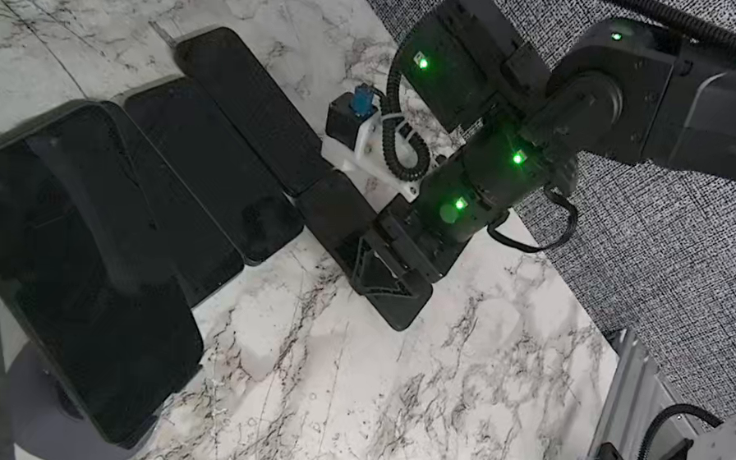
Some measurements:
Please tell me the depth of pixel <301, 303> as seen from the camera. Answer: Maybe 459 mm.
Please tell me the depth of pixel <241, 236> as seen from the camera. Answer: Maybe 447 mm.
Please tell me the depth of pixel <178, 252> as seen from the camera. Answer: Maybe 410 mm.
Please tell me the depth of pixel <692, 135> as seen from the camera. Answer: Maybe 304 mm.
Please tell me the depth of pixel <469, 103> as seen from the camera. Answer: Maybe 368 mm.
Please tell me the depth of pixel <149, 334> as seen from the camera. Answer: Maybe 289 mm.
